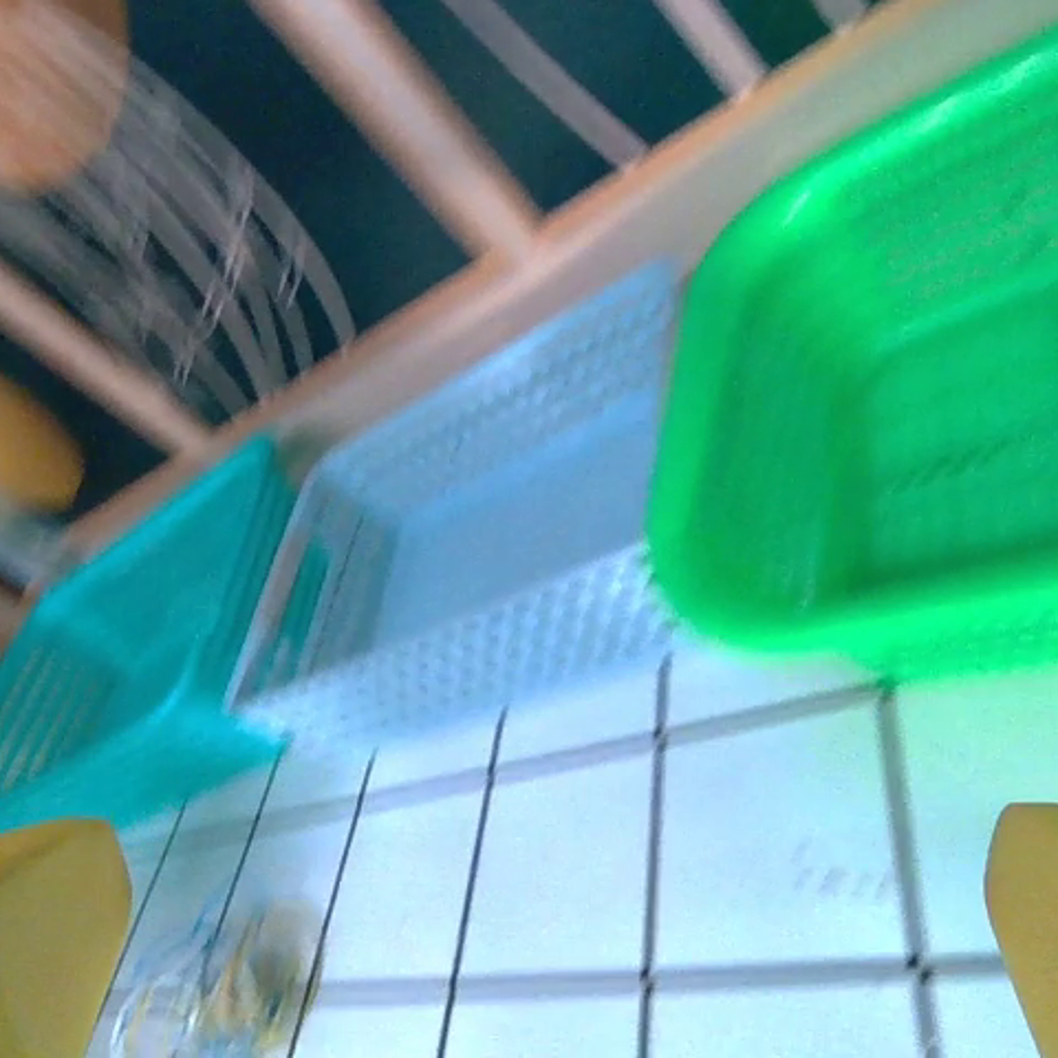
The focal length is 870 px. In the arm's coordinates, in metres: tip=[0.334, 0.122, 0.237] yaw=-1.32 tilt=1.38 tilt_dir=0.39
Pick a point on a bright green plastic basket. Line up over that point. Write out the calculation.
Bright green plastic basket: at (953, 435)
Going straight down, the gripper lands: below the image
Gap right in the image ~ 0.067 m
Gap up in the image ~ 0.267 m
Image right, in the arm's axes = (cos(yaw), sin(yaw)) = (cos(-1.32), sin(-1.32)) = (0.248, -0.969)
Image up, in the arm's axes = (-sin(yaw), cos(yaw)) = (0.969, 0.248)
Move = gap right * image right + gap up * image up = 0.067 * (0.248, -0.969) + 0.267 * (0.969, 0.248) = (0.275, 0.001) m
Goal = tip + move = (0.334, 0.122) + (0.275, 0.001) = (0.609, 0.123) m
Length of the move = sqrt(0.275**2 + 0.001**2) = 0.275 m
Lined up already (within 0.02 m)? 0.275 >= 0.02, so no
